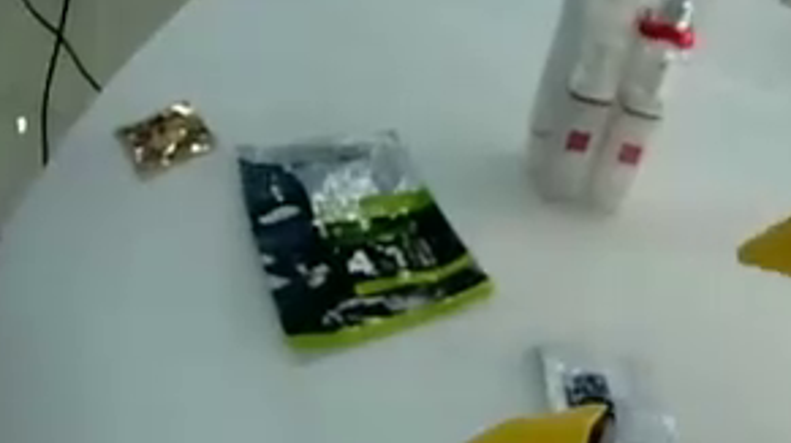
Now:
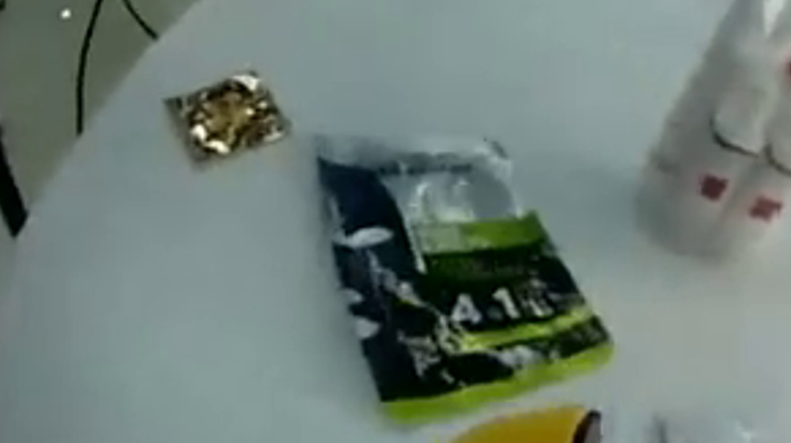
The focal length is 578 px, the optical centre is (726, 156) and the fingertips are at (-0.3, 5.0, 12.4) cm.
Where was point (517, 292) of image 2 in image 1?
[407, 247]
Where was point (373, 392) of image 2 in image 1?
[281, 334]
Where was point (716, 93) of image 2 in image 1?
[572, 58]
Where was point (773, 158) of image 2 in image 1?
[626, 105]
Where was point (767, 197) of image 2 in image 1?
[630, 142]
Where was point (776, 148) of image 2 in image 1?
[627, 95]
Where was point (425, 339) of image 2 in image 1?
[328, 289]
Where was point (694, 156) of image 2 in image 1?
[561, 117]
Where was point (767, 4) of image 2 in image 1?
out of view
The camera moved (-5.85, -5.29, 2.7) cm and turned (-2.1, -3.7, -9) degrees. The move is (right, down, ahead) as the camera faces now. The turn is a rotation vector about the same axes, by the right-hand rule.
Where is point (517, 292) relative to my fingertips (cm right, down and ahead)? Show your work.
In image 1: (407, 247)
Lens distortion: large, but it has little effect on this depth
Without the rotation = (407, 247) rotated by (2.1, 3.7, 9) degrees = (447, 177)
Parallax in y = 177 - 292 = -115 px
Pixels from centre = 177 - 156 = 21 px
Depth = (focal length * move down - pixels from centre * move ahead) / parallax = (578 * (-5.29) - 21 * 2.7) / (-115) = (-3057.62 - 56.7) / (-115) = -3114.32 / (-115) = 27.1 cm
Right of the camera ≈ -10.5 cm
Down from the camera ≈ 6.8 cm
Offset = (right, down, depth) - fingertips = (-10.5, 6.8, 27.1) - (-0.3, 5.0, 12.4) = (-10.2, 1.8, 14.7) cm
Would closing now pinch that exact spot? no
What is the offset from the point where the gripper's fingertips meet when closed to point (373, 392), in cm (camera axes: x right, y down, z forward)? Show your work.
In image 1: (281, 334)
Lens distortion: too large to triangulate
Depth by eye ≈ 18.6 cm
Right of the camera ≈ -14.2 cm
Down from the camera ≈ 9.5 cm
Offset = (right, down, depth) - fingertips = (-14.2, 9.5, 18.6) - (-0.3, 5.0, 12.4) = (-13.9, 4.5, 6.2) cm
Would closing now pinch that exact spot? no
